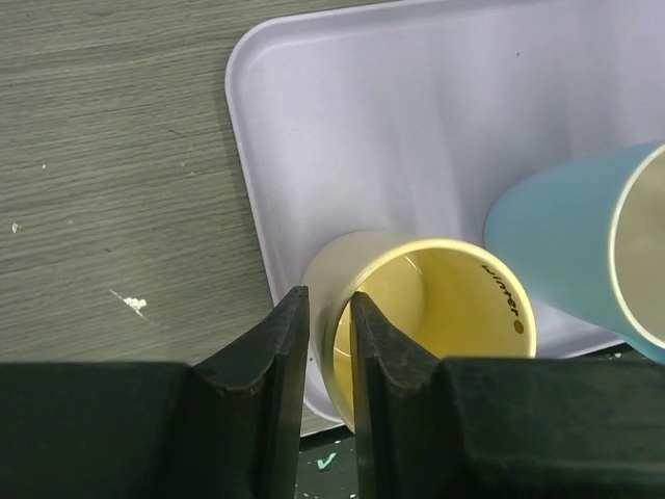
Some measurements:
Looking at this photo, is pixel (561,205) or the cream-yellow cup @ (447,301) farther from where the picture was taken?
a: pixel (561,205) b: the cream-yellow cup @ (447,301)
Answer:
b
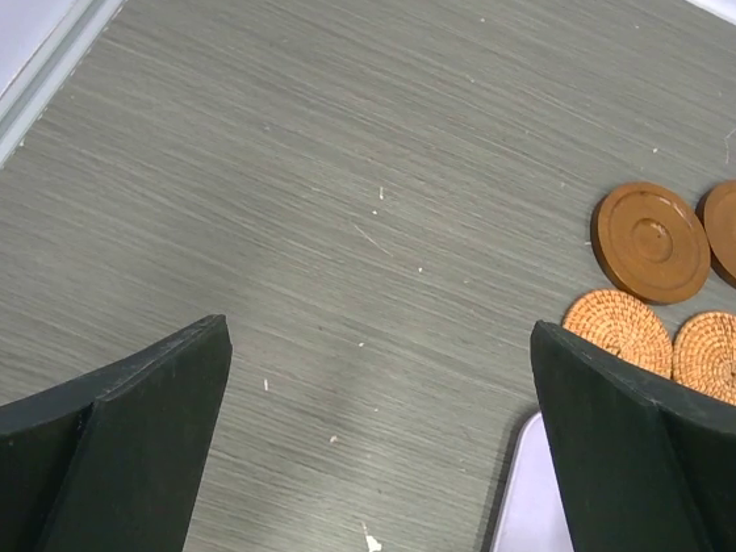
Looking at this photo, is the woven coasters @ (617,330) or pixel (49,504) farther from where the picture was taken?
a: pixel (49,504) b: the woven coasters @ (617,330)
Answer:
b
